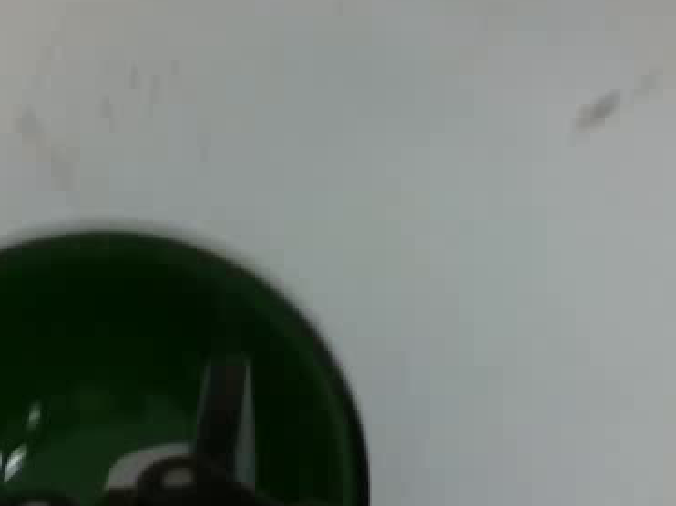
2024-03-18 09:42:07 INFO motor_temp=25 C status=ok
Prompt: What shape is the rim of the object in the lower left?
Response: The rim is curved and looks round, with part of it cut off by the photo's edge.

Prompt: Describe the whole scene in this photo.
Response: A dark green, bowl-like object sits in the lower left on a pale surface, partly cut off by the frame. The surface has a few faint smudges, and dark and pale parts, perhaps of a gripper, show near the bottom edge. The picture is blurry overall.

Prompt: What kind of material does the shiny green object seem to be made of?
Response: It looks like glossy plastic or glazed ceramic, though the blur makes it hard to be certain.

Prompt: So how far away from us is the spot at pixel x=148, y=395 in this picture (millimeters)? Roughly is fine. Use a full sentence.
Response: Relative to the camera, the spot at pixel x=148, y=395 sits at a depth of 348 millimetres.

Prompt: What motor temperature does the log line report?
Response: 25 C

Prompt: Less than 200 millimetres between the lens and the bowl near x=59, y=412?
Response: no

